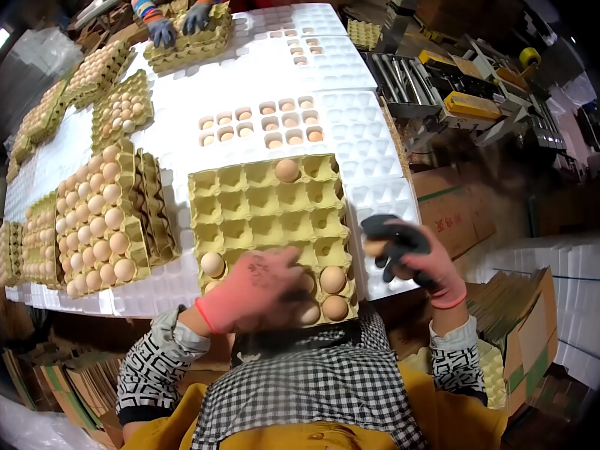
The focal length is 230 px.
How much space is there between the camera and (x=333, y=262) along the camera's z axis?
38.0cm

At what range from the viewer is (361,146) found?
0.580 metres

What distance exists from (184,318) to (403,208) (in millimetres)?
567

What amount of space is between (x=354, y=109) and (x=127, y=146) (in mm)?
594

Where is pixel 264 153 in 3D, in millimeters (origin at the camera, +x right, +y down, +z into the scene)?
(-90, -188, 577)

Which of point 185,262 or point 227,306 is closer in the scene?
point 227,306

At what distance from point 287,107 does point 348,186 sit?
29.4 centimetres

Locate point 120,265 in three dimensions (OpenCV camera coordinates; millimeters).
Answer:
(-315, 70, 308)

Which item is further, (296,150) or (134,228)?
(296,150)

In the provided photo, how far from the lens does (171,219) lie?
52.8 cm

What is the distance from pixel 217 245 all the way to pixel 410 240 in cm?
30.6

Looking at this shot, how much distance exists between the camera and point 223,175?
1.283 feet

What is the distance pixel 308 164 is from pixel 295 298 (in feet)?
0.757

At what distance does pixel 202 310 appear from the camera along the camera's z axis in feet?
0.836

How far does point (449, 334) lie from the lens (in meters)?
0.271

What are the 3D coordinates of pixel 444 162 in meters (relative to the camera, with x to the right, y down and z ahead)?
(1.125, -0.487, 1.481)

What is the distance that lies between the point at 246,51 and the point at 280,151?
0.434m

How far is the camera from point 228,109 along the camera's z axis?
0.580 m

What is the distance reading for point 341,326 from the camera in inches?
16.10

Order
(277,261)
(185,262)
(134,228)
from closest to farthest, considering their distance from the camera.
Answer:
1. (277,261)
2. (134,228)
3. (185,262)

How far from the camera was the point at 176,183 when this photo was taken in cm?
54.9

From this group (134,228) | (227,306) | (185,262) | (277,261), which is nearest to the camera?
(227,306)
